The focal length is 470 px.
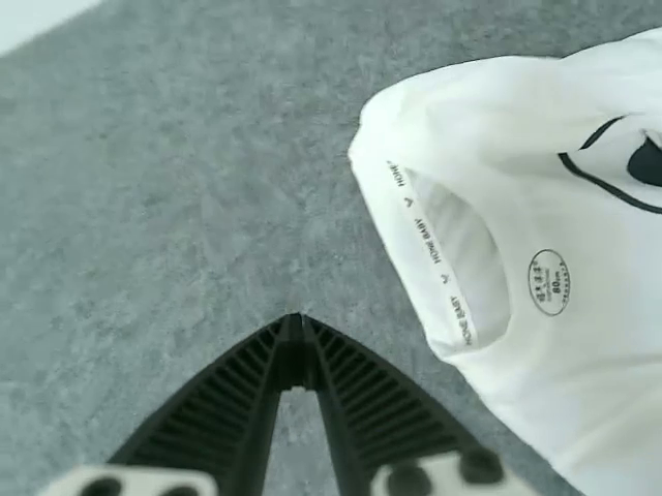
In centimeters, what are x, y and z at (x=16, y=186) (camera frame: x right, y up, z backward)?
(-24.7, 4.9, -36.9)

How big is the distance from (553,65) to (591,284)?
0.403ft

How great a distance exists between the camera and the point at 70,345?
0.321m

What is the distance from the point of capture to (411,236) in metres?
0.267

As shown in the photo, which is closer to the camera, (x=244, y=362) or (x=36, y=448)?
(x=244, y=362)

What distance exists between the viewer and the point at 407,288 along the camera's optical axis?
10.32 inches

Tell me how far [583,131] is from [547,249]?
2.64 inches

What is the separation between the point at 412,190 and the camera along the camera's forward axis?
27.0 cm

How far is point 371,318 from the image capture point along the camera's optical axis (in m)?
0.264

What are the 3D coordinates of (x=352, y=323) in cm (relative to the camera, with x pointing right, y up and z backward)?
(1.3, -4.3, -26.7)

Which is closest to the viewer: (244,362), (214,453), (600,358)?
(214,453)

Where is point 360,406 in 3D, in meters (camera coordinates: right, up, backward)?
(0.006, -0.032, -0.096)

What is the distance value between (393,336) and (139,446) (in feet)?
0.624

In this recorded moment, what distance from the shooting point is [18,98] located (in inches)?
15.48

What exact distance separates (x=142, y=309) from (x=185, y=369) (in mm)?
53

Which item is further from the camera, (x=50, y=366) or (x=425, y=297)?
(x=50, y=366)

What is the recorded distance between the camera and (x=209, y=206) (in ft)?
1.026

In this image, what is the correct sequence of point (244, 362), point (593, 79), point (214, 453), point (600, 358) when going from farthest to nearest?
point (593, 79), point (600, 358), point (244, 362), point (214, 453)

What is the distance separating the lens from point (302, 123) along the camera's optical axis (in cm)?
30.7

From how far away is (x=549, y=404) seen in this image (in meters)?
0.231

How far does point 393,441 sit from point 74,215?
0.333 m

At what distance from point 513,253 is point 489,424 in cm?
8.9

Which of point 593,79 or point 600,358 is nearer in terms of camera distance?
point 600,358
